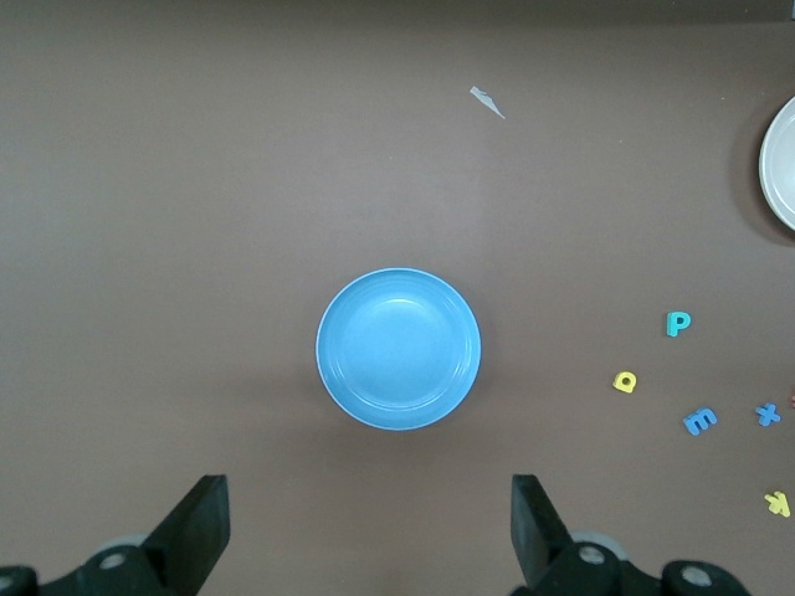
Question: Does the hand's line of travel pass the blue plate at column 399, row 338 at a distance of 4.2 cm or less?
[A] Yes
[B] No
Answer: [A]

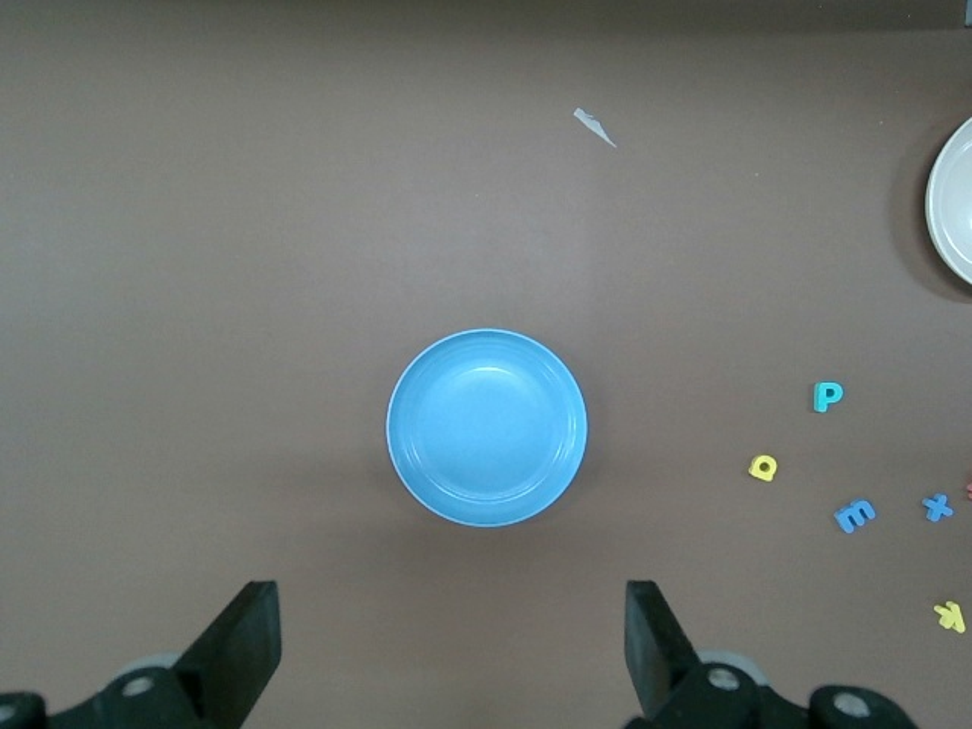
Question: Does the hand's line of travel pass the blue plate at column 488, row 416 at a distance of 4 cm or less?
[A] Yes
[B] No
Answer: [A]

